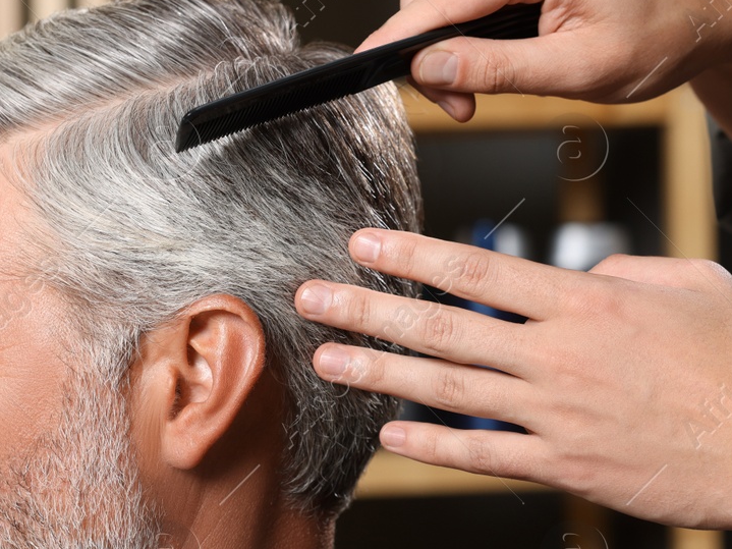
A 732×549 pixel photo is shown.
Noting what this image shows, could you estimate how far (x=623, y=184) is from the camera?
90.1 inches

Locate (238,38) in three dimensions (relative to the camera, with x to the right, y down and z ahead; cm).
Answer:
(-12, -21, 118)

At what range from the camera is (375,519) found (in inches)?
93.1

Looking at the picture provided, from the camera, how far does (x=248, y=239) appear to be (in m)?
1.08

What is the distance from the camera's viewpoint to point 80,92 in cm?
112

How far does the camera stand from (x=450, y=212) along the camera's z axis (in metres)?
2.38

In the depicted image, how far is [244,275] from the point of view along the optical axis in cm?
107

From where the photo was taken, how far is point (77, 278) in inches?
41.7

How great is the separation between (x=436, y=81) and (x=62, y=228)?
334mm

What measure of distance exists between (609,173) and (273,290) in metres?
1.35

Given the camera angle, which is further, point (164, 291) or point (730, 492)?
point (164, 291)

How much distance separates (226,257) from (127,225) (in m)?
0.09

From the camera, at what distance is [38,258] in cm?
106

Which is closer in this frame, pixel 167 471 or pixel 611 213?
pixel 167 471

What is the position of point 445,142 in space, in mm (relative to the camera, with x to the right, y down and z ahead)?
(143, -237, 2321)

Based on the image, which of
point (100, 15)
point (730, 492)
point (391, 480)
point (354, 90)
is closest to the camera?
point (730, 492)

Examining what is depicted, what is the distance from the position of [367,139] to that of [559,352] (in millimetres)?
435

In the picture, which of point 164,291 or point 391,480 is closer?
point 164,291

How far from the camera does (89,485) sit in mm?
1058

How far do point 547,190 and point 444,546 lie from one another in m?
0.69

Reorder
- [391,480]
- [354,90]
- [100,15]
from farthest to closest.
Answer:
[391,480], [100,15], [354,90]

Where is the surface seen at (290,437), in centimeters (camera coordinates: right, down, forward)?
(-7, 14, 113)

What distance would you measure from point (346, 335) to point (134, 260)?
19 centimetres
